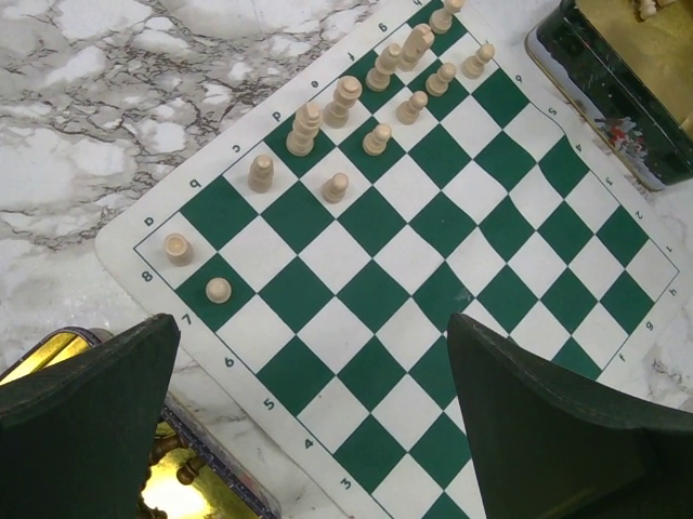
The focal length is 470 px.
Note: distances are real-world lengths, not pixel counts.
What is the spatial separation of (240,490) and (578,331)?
0.27 m

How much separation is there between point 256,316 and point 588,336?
249 millimetres

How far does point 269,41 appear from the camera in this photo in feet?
1.09

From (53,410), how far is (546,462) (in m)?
0.09

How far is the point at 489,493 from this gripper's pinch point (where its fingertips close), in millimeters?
69

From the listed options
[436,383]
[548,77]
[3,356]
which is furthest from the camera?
[548,77]

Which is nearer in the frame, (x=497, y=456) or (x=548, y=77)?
(x=497, y=456)

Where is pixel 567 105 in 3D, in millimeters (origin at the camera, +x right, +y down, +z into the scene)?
(180, -125, 385)

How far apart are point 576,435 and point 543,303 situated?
30.1 centimetres

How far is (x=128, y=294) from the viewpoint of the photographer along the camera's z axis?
0.29 meters

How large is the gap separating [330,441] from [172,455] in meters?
0.10

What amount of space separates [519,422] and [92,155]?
0.977ft

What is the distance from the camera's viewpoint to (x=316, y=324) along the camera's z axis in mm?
310

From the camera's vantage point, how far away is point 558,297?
1.166ft

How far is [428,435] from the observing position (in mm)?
317

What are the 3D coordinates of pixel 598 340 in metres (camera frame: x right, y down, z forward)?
(0.191, 0.061, 0.359)

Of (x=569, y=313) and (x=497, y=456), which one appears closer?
(x=497, y=456)

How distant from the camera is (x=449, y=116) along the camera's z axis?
1.169ft

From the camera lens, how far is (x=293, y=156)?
323mm

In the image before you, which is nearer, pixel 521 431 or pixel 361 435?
pixel 521 431

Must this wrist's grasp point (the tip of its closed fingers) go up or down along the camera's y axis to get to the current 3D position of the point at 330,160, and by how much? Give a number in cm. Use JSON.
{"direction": "up", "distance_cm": 9.0}

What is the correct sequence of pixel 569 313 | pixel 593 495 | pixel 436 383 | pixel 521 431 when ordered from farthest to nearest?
1. pixel 569 313
2. pixel 436 383
3. pixel 521 431
4. pixel 593 495

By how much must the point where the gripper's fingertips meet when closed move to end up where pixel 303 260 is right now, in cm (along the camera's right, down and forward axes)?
(-1.7, -2.0, 16.6)

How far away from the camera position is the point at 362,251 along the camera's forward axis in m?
0.32

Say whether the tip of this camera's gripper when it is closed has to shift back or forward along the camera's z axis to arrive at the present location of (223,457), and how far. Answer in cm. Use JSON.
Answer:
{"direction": "forward", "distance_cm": 11.8}

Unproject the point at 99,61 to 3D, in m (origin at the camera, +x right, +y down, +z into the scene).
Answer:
(-0.163, -0.131, 0.303)

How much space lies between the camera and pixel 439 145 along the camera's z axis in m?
0.35
